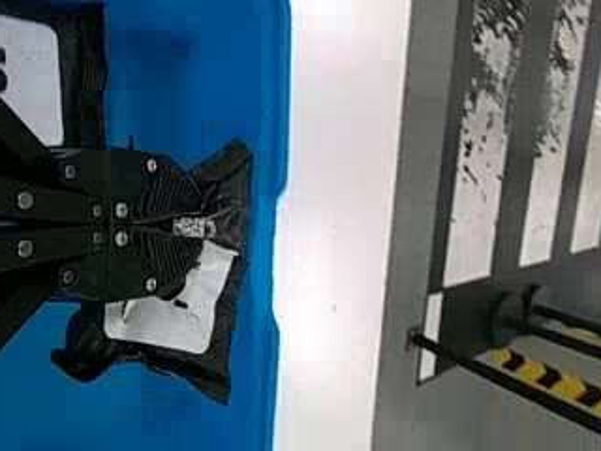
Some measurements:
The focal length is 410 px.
Input: Which is closest to the camera between the spot at (282, 49) and the spot at (534, 288)?
Output: The spot at (282, 49).
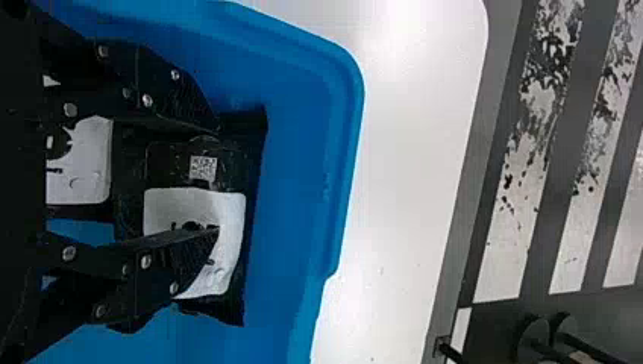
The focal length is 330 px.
Input: Which is closest to the camera between the packet located at (234, 208) and the spot at (452, 298)?
Output: The packet located at (234, 208).
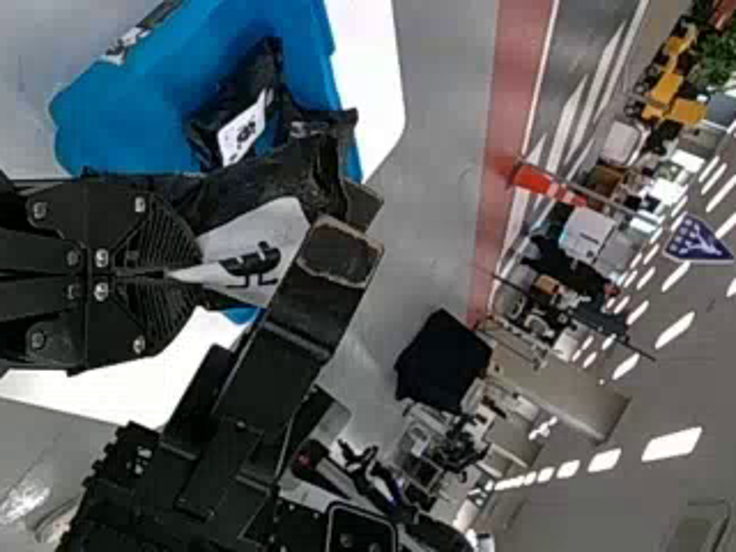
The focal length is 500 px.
Input: Which is closest to the camera between the spot at (198, 74) and the spot at (468, 240)?
Output: The spot at (198, 74).
